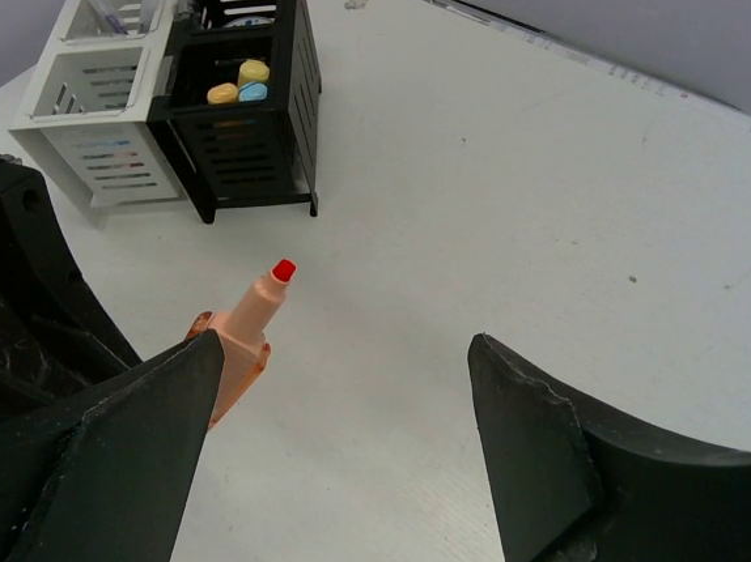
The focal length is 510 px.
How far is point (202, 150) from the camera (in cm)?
41.5
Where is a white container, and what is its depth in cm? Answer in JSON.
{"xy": [81, 118], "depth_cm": 38.1}
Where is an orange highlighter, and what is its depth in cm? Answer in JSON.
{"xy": [241, 326], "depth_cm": 15.8}
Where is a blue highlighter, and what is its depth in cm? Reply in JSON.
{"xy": [255, 90], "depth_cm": 38.0}
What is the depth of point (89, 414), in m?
0.09
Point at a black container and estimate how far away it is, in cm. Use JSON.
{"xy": [241, 153], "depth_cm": 42.0}
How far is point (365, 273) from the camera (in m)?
0.45
